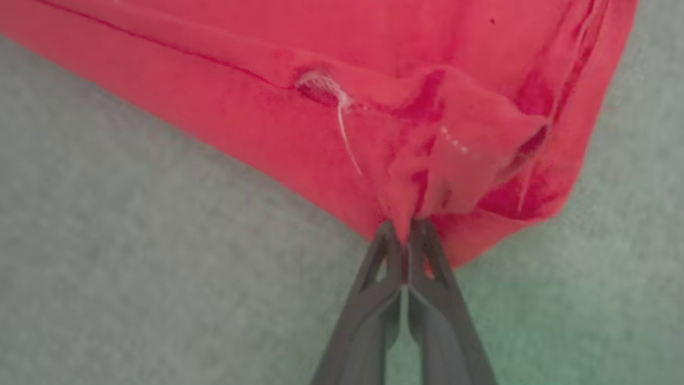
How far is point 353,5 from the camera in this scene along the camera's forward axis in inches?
5.48

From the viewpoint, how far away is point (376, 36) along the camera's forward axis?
0.134 meters

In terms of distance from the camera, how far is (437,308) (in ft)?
0.230

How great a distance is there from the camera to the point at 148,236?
0.127 m

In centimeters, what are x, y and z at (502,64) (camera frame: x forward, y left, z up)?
(12.5, -5.6, 4.4)

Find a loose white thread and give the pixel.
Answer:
[343, 105]

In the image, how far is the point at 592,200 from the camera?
0.392ft

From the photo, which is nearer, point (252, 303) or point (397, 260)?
point (397, 260)

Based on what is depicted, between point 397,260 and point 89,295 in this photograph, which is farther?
point 89,295

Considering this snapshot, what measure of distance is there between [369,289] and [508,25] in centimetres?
10.8

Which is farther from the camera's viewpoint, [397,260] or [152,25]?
[152,25]

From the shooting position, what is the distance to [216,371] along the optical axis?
0.389 ft

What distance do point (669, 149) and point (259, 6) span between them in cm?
15.9

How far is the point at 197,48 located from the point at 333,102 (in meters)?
0.051

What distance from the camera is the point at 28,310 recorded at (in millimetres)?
127

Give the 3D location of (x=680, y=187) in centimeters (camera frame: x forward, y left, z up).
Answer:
(11.9, -11.8, 0.1)

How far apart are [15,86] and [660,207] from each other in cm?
22.7

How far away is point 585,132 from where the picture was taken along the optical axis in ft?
0.399
